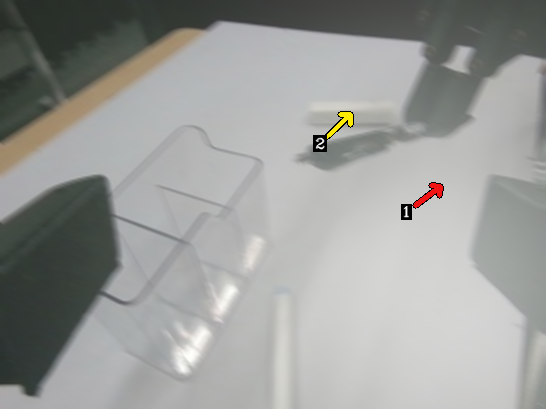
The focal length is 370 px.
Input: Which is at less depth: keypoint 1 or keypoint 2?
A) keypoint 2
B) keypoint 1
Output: B
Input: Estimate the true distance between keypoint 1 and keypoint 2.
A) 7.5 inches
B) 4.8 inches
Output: B
